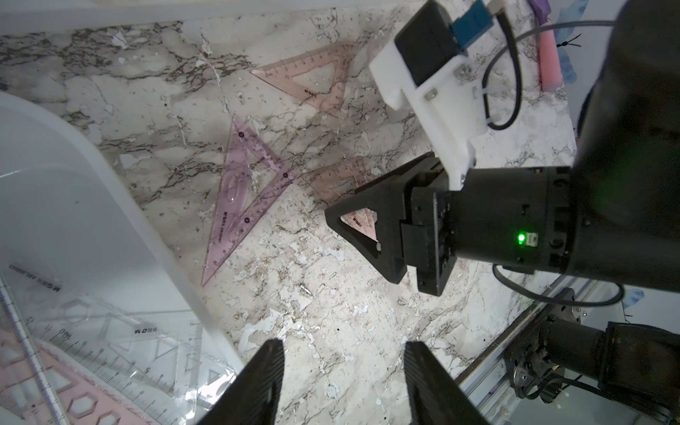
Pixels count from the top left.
pixel column 619, row 39 depth estimate	2.9 inches
measured depth of pixel column 234, row 52	8.0 inches
pixel column 420, row 277 distance from viewpoint	6.0 inches
pixel column 234, row 52 to pixel column 619, row 39 straight line	9.3 inches
lens-to-pixel column 234, row 39 distance	8.0 inches
